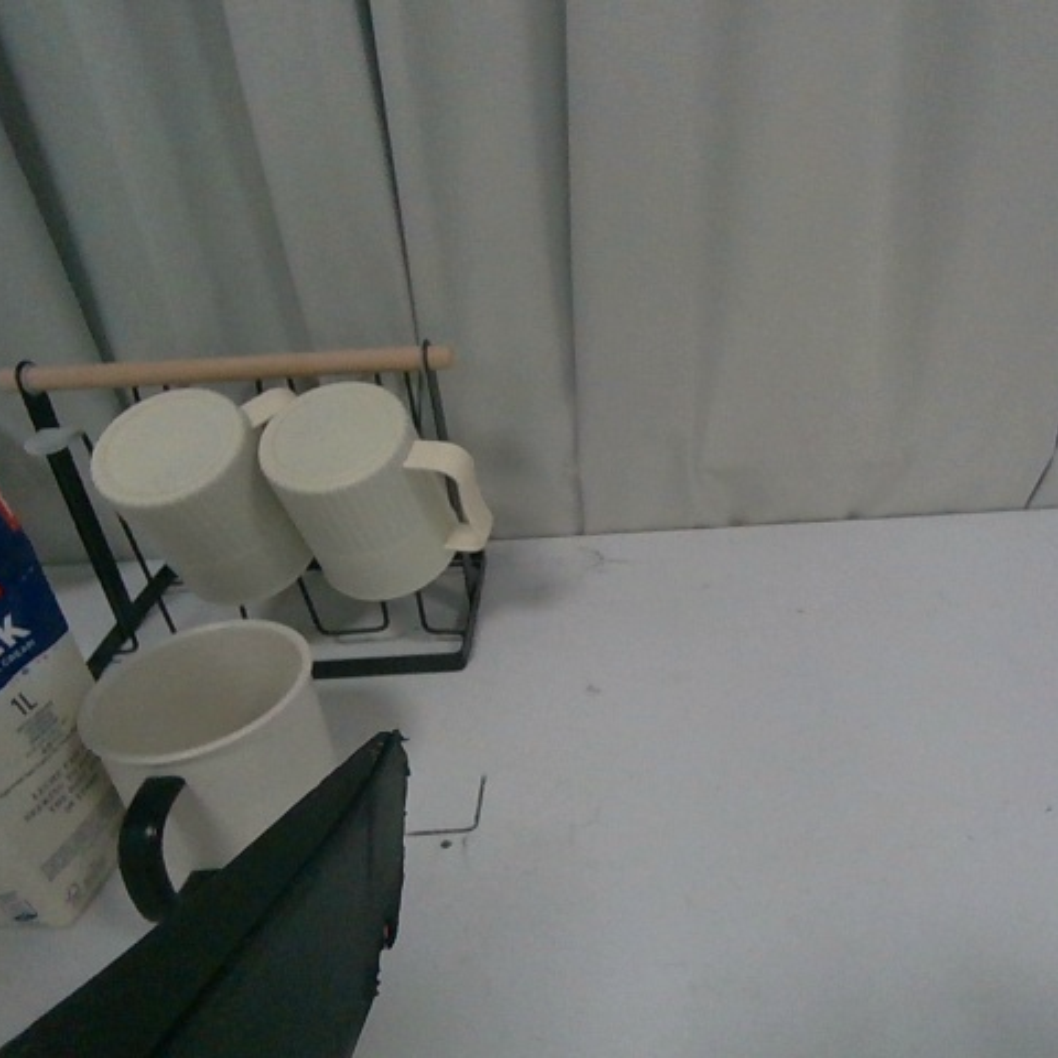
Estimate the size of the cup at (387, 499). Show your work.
Physical size ≈ 11.6 cm
Endpoints: (320, 387), (433, 576)
Size in pixels = √((433 − 320)² + (576 − 387)²) = 220 px
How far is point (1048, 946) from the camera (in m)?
0.359
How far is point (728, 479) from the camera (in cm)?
62.8
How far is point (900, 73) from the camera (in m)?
0.469
